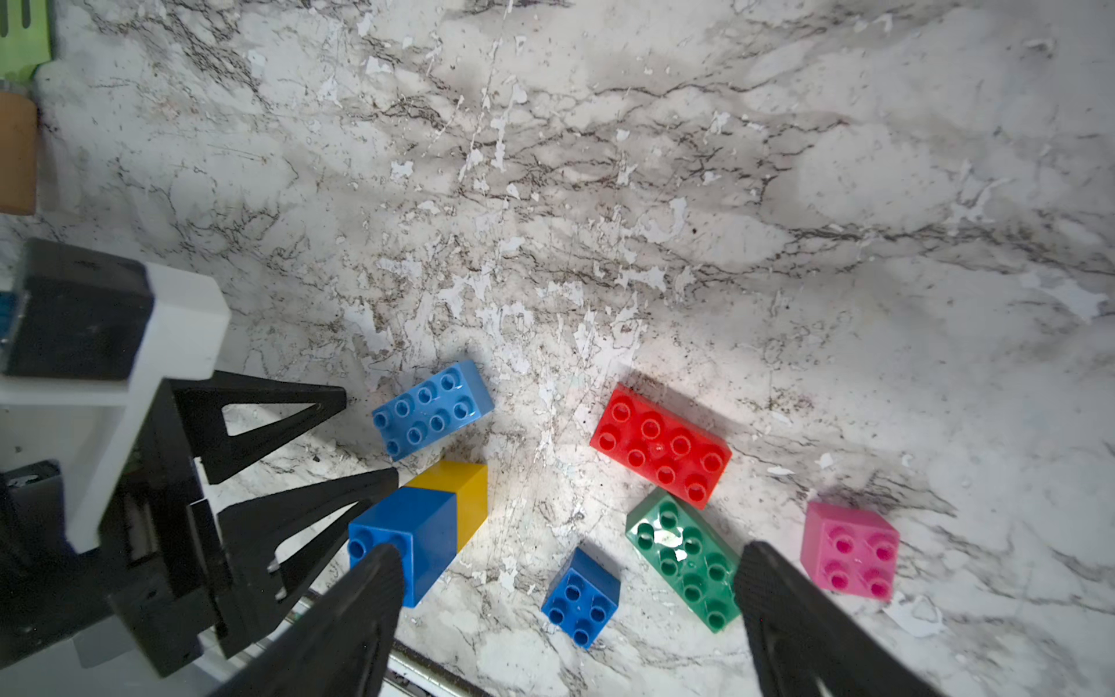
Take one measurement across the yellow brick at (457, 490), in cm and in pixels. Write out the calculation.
True size ≈ 4.1 cm
Edges: (436, 464), (482, 521)
Size in the image = √((482 - 436)² + (521 - 464)²) = 73 px
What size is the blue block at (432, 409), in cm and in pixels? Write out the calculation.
True size ≈ 6.7 cm
Edges: (382, 436), (483, 383)
Size in the image = √((483 - 382)² + (436 - 383)²) = 114 px
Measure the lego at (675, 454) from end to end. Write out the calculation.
True size ≈ 6.3 cm
Edges: (603, 415), (719, 478)
Size in the image = √((719 - 603)² + (478 - 415)²) = 132 px
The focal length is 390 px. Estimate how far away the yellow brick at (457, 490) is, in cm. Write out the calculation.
Depth = focal length × true size / size in the image = 390 × 4.1 / 73 = 21.9 cm
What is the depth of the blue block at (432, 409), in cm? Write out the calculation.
Depth = focal length × true size / size in the image = 390 × 6.7 / 114 = 22.9 cm
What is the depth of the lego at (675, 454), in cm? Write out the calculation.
Depth = focal length × true size / size in the image = 390 × 6.3 / 132 = 18.6 cm
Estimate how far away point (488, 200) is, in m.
0.226
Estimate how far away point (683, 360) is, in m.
0.209
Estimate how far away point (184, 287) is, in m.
0.126
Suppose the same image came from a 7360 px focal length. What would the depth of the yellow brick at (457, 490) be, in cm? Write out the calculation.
Depth = focal length × true size / size in the image = 7360 × 4.1 / 73 = 413.4 cm
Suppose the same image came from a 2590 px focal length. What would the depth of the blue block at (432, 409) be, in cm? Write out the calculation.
Depth = focal length × true size / size in the image = 2590 × 6.7 / 114 = 152.2 cm
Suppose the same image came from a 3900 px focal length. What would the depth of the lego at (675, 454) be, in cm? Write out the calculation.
Depth = focal length × true size / size in the image = 3900 × 6.3 / 132 = 186.1 cm
